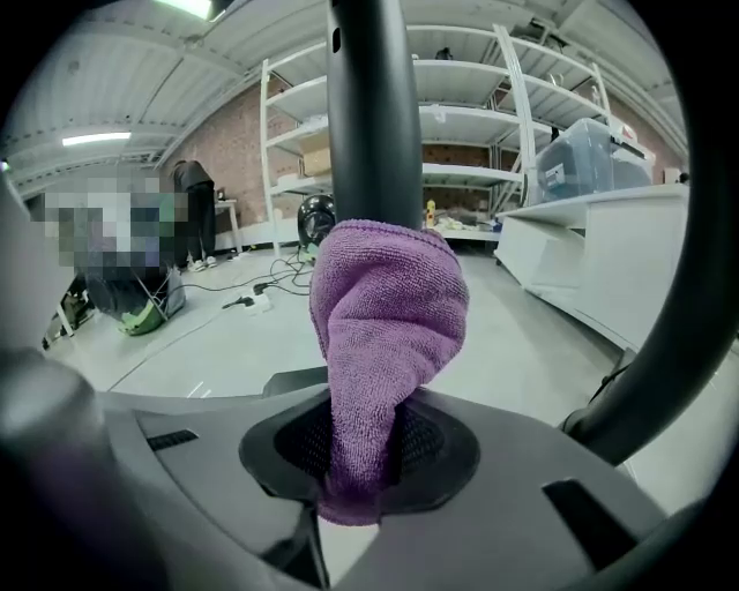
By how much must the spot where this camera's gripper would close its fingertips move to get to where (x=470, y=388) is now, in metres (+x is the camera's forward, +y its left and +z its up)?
(0.160, -0.193, -0.112)

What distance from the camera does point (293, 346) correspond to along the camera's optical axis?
0.402m

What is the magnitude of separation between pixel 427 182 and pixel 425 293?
6.053 ft

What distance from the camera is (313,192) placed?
167.2 centimetres

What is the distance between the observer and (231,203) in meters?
1.904

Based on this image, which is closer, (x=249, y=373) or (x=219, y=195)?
(x=249, y=373)

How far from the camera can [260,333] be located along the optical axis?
45.4 cm

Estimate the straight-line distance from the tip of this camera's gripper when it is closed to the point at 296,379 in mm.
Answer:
72

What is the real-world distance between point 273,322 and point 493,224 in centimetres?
153.4

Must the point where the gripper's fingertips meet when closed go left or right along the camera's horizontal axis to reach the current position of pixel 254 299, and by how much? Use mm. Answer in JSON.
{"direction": "left", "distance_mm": 413}

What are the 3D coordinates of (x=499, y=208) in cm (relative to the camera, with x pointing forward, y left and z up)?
(135.4, -128.7, 86.1)

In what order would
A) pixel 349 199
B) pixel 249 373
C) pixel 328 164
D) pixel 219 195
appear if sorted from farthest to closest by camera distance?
pixel 219 195, pixel 328 164, pixel 249 373, pixel 349 199

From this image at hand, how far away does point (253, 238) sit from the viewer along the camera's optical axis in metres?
2.260

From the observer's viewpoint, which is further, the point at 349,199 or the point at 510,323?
the point at 510,323

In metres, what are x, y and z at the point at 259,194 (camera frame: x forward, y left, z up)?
(1.968, 1.470, 1.400)

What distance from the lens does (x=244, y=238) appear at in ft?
7.541

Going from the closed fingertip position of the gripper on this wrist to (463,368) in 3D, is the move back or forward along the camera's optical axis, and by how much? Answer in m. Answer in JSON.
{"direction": "forward", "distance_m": 0.204}

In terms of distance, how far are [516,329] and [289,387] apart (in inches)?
21.51

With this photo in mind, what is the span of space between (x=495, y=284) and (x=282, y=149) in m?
1.985

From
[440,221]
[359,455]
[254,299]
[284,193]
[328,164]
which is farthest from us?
[284,193]

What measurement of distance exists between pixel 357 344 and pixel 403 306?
1.20 inches

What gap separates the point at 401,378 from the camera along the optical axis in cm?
8.1

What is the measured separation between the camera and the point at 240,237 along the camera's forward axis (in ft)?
7.584

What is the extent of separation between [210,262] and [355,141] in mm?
2234

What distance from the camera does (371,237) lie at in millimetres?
88

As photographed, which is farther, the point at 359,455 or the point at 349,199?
the point at 349,199

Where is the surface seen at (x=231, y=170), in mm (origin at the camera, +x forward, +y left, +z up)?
(1856, 2003, 1876)
